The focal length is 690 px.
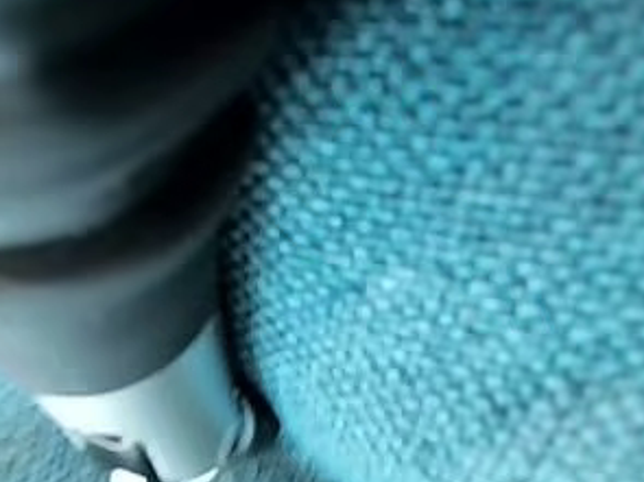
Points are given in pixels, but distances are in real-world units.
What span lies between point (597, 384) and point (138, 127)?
56 mm

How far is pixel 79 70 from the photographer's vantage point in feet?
0.20

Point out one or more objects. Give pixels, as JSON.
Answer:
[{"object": "cushion", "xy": [581, 323]}]

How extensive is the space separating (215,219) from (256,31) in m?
0.02

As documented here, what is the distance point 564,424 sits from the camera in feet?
0.27

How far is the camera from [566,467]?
8.1cm

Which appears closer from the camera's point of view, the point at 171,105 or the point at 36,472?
the point at 171,105

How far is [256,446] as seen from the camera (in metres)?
0.10

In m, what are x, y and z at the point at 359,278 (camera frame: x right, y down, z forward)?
(0.004, 0.005, 0.084)

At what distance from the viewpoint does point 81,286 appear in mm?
82

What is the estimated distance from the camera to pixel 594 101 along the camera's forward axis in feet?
0.24

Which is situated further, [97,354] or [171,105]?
[97,354]

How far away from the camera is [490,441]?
8.7 cm

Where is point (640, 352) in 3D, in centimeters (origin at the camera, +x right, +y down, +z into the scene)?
(3.4, 1.2, 7.6)

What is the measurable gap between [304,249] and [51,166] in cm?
3.0

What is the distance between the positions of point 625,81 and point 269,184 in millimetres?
37

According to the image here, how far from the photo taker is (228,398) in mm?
96
